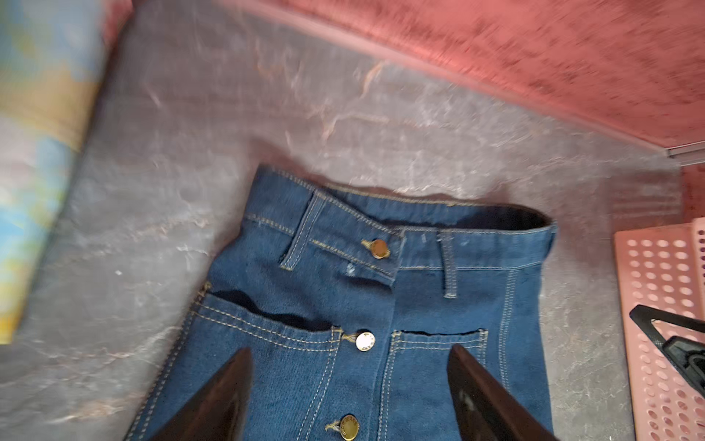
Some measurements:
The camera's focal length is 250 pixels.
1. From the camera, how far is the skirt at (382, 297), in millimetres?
230
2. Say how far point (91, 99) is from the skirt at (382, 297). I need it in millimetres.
258
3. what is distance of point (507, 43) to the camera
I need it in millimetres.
278
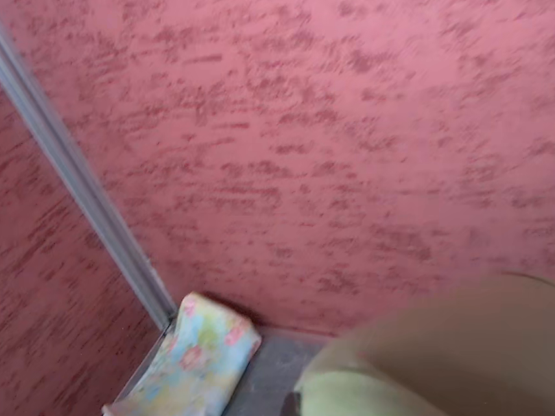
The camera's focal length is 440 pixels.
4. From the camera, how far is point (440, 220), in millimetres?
513
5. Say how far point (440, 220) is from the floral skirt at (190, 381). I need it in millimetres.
483
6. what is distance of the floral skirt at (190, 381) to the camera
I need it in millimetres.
753
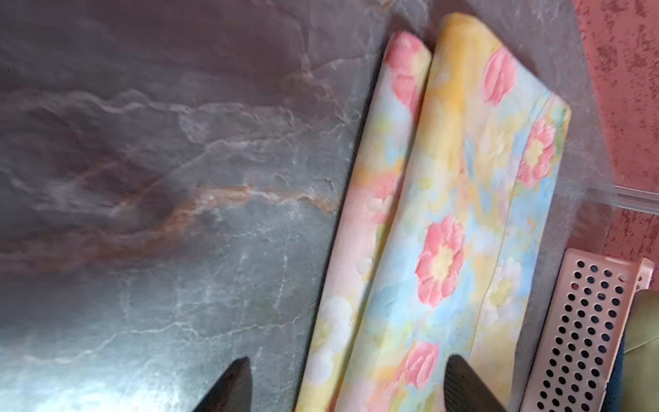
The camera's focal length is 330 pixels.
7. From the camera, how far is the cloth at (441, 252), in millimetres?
175
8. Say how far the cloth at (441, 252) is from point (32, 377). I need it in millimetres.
163
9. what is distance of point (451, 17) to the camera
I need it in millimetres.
155
